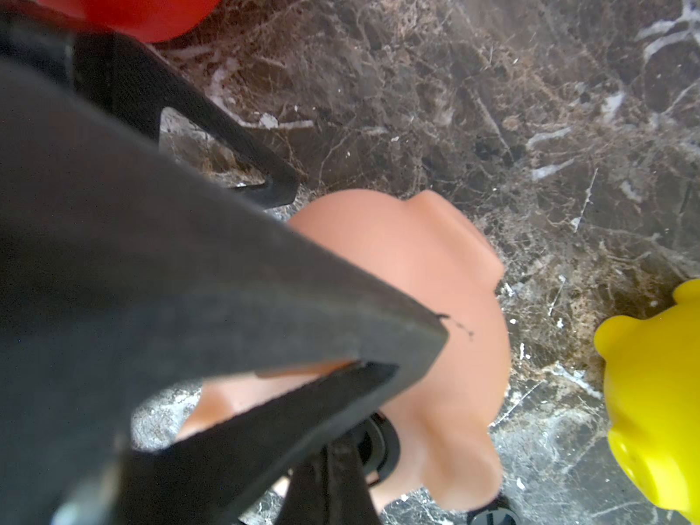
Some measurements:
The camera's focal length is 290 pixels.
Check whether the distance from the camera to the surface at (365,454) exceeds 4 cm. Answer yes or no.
yes

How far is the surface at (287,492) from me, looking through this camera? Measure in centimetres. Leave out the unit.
6.4

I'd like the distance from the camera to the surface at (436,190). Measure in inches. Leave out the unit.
6.7

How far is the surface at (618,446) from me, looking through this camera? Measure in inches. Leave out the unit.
6.4

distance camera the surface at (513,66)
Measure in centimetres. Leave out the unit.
15.9

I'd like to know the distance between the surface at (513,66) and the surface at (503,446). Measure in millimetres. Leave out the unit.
221

